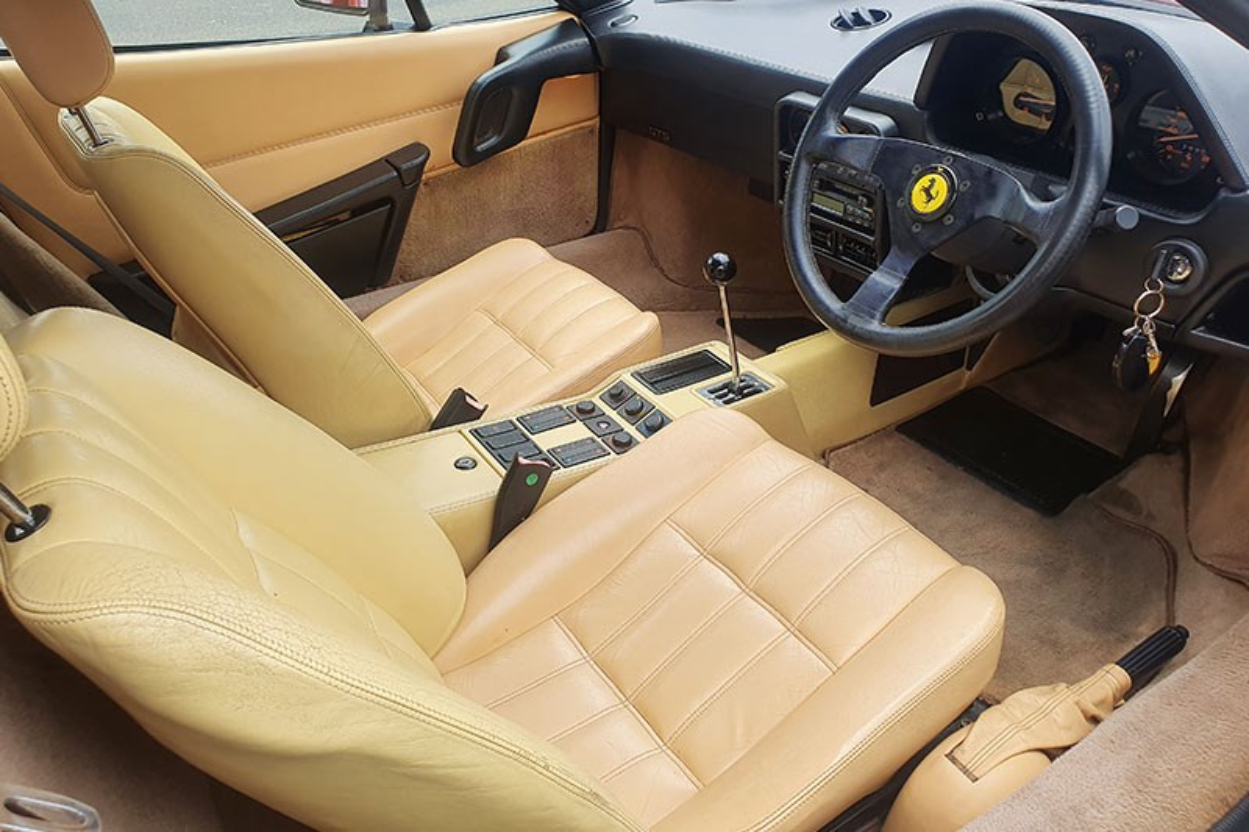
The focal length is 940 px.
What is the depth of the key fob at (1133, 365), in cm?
123.4
